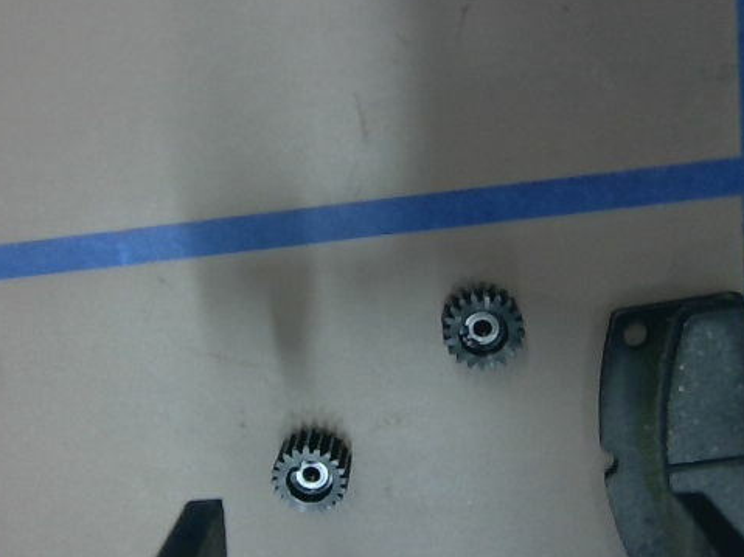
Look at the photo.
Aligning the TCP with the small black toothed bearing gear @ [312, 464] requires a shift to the left.
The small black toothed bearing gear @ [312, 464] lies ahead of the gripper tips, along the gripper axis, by 4 centimeters.
